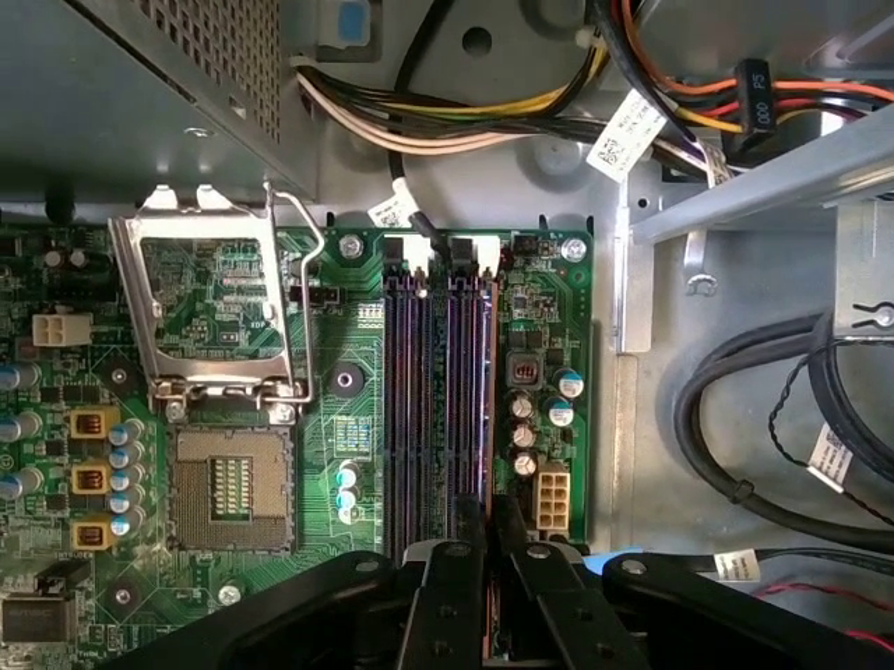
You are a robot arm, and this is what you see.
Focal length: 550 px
Question: Find the depth of the open CPU socket.
Answer: 0.182 meters

Question: Tell me how wide the open CPU socket is.
Answer: 0.039 meters

Question: Guess how far the ram is from the lens.
Answer: 0.170 meters

